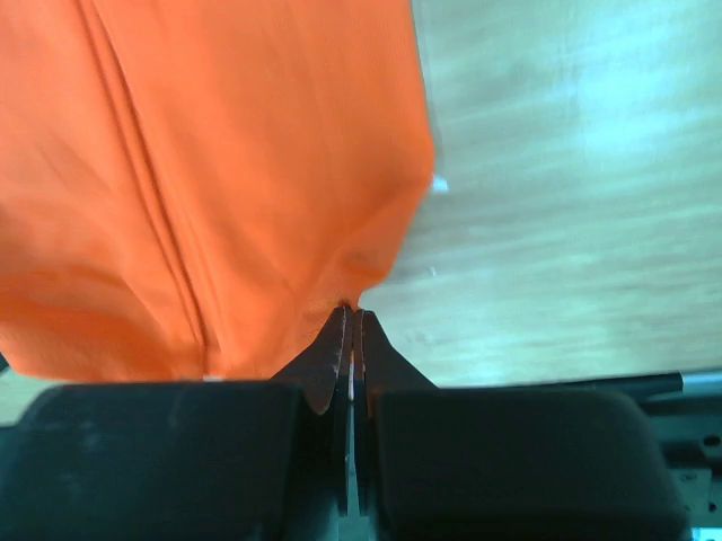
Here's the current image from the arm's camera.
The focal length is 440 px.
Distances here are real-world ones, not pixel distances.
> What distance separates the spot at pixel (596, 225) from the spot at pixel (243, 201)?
approximately 0.139 m
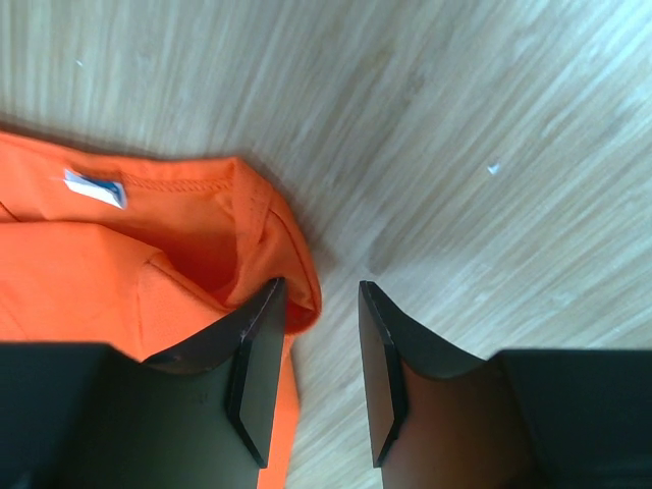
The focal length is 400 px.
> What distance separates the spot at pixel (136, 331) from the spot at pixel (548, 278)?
approximately 0.188 m
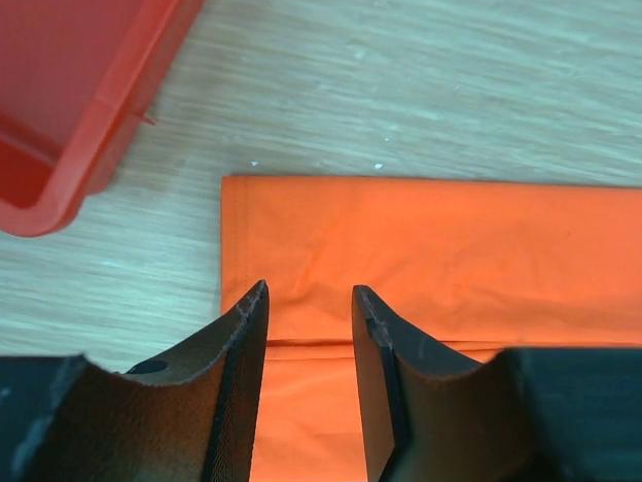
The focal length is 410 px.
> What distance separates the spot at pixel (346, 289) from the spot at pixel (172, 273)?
approximately 0.118 m
